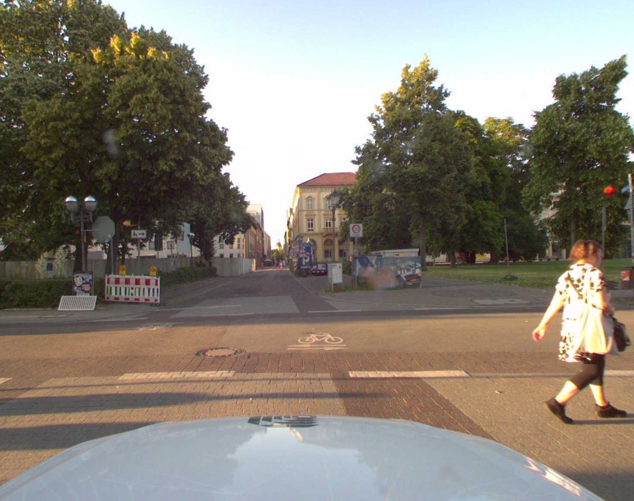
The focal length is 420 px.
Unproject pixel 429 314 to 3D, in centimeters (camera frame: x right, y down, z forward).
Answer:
(263, 152, 1039)

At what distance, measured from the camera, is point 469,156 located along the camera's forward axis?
102 feet

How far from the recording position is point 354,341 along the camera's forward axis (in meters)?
7.10

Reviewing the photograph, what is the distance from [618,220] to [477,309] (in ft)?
42.6

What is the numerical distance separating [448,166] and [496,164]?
1117 cm

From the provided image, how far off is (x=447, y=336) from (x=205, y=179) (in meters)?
11.8

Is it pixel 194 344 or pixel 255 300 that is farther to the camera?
pixel 255 300

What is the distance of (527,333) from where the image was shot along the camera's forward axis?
4.50 meters

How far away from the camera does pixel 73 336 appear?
7905 mm

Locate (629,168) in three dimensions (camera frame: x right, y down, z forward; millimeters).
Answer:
(12080, -3145, 17821)

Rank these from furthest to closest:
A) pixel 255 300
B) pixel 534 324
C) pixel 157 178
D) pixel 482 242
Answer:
pixel 482 242
pixel 157 178
pixel 255 300
pixel 534 324

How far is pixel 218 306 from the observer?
13.6 meters

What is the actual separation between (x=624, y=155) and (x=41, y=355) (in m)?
20.7

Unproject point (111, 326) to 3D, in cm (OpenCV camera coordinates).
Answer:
(-471, 172, 917)

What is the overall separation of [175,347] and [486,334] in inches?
213

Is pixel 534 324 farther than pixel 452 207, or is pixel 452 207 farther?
pixel 452 207

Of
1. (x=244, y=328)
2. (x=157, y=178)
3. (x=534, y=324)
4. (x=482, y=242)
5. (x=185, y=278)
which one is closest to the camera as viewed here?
(x=534, y=324)

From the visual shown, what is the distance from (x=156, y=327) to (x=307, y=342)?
3664mm

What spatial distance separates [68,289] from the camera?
13.8 metres

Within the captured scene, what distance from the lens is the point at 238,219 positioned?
40.1 metres

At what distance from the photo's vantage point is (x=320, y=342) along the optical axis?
23.2 ft

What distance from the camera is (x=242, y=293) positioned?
20259mm
